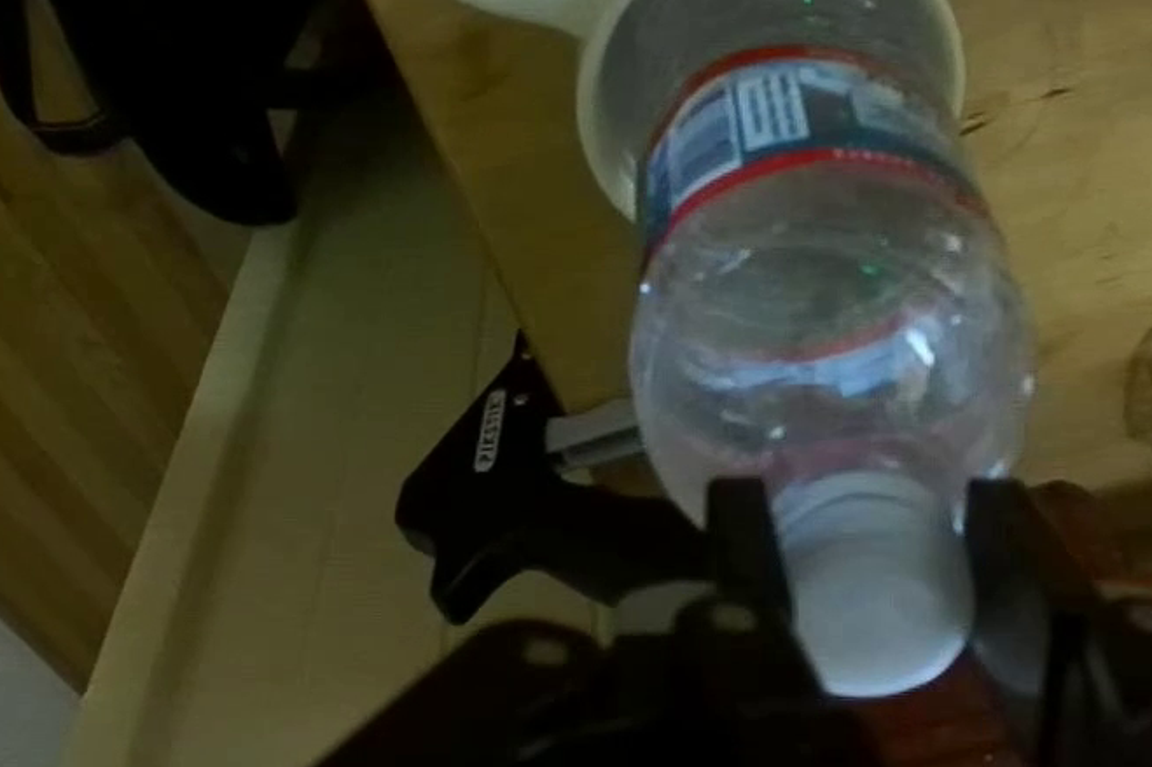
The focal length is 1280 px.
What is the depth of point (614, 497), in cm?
40.9
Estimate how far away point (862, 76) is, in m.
0.210
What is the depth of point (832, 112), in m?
0.199
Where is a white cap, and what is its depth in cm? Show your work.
Position in the image: (864, 525)
Endpoints: (859, 474), (899, 691)
Apparent size = sqrt((899 - 859)^2 + (691 - 474)^2) = 221 px
True size ≈ 2.8 cm
Distance = focal length * true size / apparent size = 1280 * 2.8 / 221 = 16.2 cm
